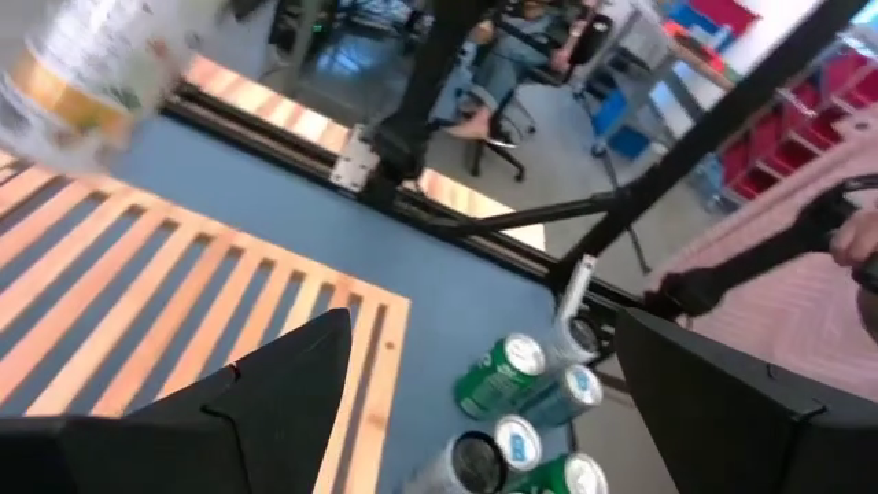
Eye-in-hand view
**Do the fingers need to come up or go down in the wrist cam's view to aim at the canned beverage seen at (504, 375)?**
down

**Operator question: how far should I jog the arm left/right and up/down to center on the white aluminium can seen at (104, 59)? Roughly is fine.**
left by 7 inches / up by 3 inches

**how far away is the canned beverage seen at (504, 375) from the camera in this shot
Roughly is fine.**
20 inches

**How far does the hand need to go straight ahead to be even with the white aluminium can seen at (104, 59)? Roughly is fine.**
6 inches

**In order to align with the canned beverage seen at (504, 375), should the arm translate left or right?**
right

